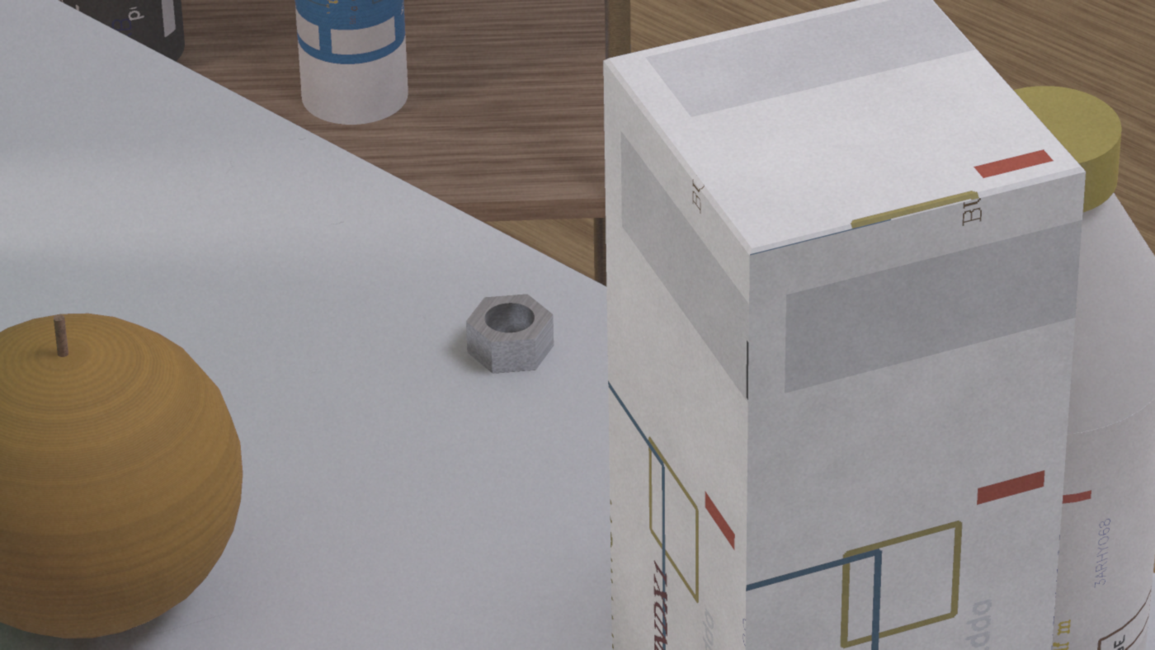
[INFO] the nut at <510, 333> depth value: 102.7cm.
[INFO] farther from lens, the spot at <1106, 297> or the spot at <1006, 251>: The spot at <1106, 297>.
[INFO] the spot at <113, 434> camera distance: 90.9cm.
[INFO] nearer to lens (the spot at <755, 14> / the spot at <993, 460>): The spot at <993, 460>.
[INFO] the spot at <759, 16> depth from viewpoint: 293.2cm.
